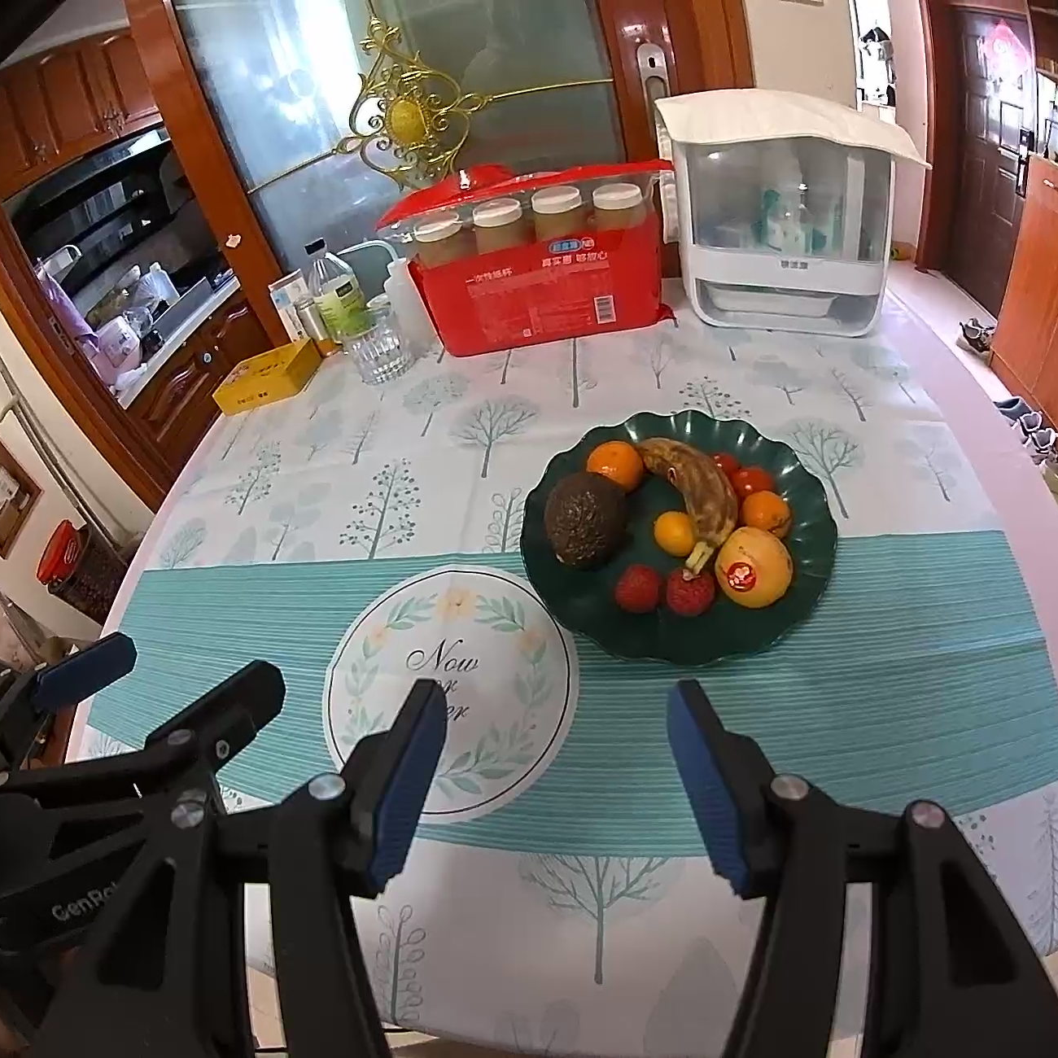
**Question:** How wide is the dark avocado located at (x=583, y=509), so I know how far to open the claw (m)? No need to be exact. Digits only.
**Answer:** 0.06

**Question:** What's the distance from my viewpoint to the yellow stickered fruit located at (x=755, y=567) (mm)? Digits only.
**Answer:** 297

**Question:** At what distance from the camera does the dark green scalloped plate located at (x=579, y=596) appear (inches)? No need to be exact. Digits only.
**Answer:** 14

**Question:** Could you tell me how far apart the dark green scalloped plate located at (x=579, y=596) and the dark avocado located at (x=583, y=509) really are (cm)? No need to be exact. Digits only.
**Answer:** 6

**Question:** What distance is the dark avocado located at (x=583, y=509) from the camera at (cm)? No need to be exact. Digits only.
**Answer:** 35

